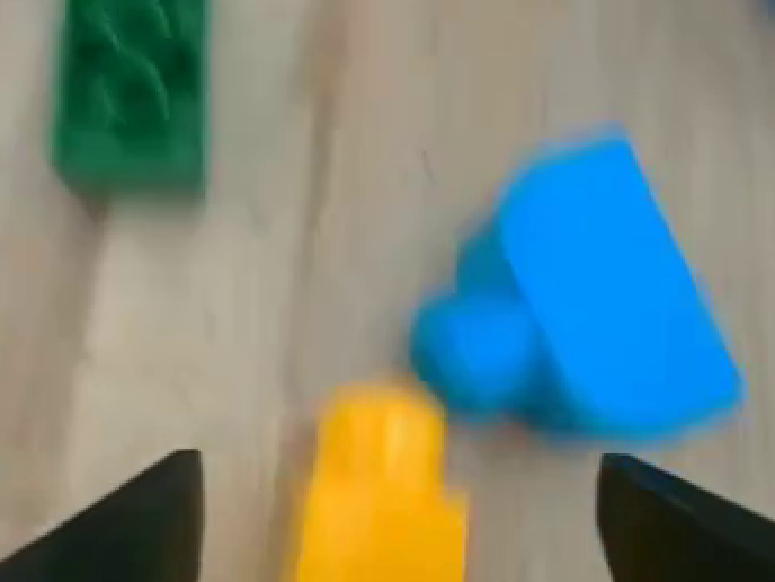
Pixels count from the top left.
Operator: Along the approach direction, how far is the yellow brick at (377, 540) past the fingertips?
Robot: Close to 1.1 centimeters.
